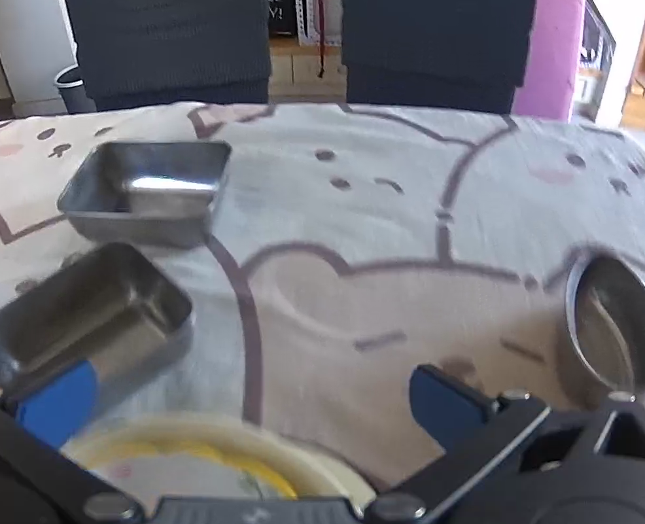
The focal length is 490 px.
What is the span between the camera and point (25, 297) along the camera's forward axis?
0.940 ft

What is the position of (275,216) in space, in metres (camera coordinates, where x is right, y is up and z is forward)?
(-0.040, 0.039, 0.412)

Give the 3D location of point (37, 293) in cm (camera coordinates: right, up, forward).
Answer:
(-19.4, -2.3, 29.3)

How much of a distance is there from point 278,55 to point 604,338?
191.8cm

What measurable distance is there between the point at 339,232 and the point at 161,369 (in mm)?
183

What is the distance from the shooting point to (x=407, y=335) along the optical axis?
1.082 ft

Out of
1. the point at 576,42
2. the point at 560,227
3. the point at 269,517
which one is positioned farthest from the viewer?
the point at 576,42

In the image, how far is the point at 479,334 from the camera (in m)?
0.329

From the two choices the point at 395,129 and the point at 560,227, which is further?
the point at 395,129

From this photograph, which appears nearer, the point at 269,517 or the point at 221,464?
the point at 269,517

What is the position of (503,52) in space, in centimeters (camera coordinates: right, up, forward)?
(37.5, 41.3, 86.7)

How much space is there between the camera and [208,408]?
11.34 inches

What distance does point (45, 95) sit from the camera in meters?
2.024

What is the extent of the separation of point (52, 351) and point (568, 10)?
6.287ft

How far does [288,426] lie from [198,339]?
0.090 meters

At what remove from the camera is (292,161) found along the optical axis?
466 millimetres

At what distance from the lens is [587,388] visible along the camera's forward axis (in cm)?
26.7

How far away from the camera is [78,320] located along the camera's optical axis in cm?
32.2

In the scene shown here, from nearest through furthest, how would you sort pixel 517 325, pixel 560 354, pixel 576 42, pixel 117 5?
1. pixel 560 354
2. pixel 517 325
3. pixel 117 5
4. pixel 576 42

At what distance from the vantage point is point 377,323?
1.103 feet

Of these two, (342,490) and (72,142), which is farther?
(72,142)

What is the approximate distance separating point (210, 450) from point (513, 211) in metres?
0.335

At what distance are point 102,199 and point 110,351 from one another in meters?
0.166
